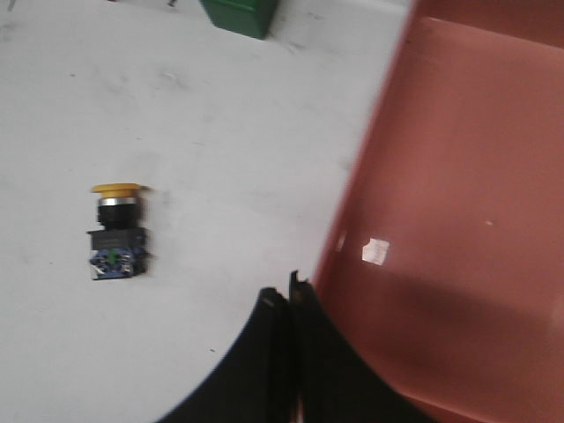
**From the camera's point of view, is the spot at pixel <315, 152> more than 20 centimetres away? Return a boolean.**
true

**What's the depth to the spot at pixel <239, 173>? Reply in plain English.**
Looking through the camera, the spot at pixel <239, 173> is about 36.6 centimetres away.

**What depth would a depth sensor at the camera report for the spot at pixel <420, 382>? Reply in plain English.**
The spot at pixel <420, 382> sits 33.8 centimetres from the camera.

